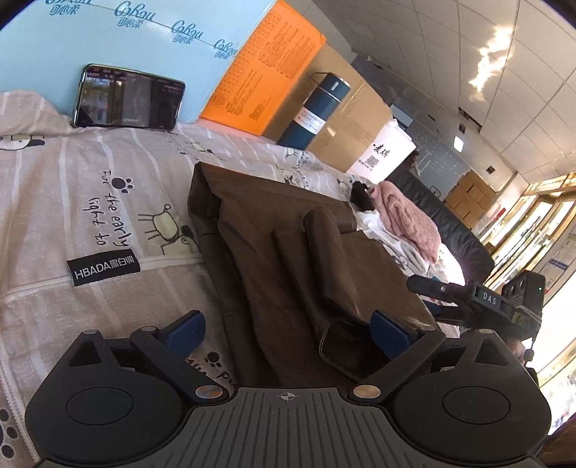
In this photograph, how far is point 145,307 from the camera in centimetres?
13.1

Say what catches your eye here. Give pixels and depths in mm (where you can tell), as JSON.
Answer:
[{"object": "phone", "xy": [128, 97], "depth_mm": 239}, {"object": "light blue box", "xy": [107, 43]}, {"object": "brown garment", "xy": [288, 259]}, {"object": "printed bedsheet", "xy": [90, 187], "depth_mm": 155}]

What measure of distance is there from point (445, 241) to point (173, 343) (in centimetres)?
198.8

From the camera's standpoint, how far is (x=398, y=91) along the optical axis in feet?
16.291

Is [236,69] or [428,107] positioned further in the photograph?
[428,107]

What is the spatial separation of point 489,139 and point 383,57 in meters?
2.615

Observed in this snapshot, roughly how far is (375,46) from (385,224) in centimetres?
521.3

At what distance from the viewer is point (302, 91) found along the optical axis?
53.9cm

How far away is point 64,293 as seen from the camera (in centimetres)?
9.8

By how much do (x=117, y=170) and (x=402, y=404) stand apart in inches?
9.57

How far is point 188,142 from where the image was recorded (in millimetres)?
326

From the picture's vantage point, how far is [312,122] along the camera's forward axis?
544 mm

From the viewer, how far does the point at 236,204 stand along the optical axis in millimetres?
177

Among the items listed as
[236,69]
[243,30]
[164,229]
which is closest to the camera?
[164,229]

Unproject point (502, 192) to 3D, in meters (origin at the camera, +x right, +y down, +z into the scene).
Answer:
(3.947, -1.030, 3.752)

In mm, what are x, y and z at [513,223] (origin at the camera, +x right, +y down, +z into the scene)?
(3661, -401, 3248)

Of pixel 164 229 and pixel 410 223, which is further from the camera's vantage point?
pixel 410 223

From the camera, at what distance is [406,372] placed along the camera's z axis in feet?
0.221
